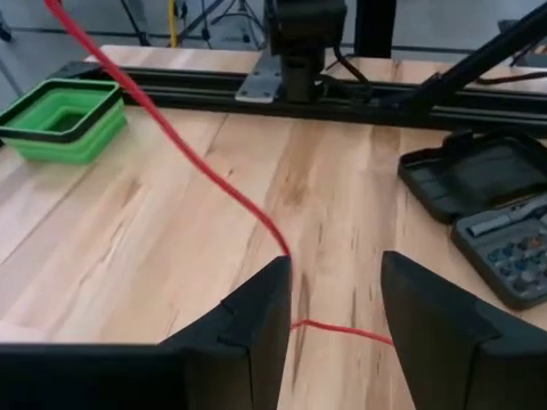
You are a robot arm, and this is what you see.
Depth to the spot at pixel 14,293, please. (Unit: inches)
13.2 inches
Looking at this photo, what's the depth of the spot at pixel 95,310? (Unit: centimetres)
31.5 centimetres
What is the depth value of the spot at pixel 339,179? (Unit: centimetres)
39.3 centimetres
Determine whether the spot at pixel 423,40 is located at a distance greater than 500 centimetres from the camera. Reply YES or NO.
NO
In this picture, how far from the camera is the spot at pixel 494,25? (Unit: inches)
92.1 inches
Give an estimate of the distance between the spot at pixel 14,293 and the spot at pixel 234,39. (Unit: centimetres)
228.7 centimetres
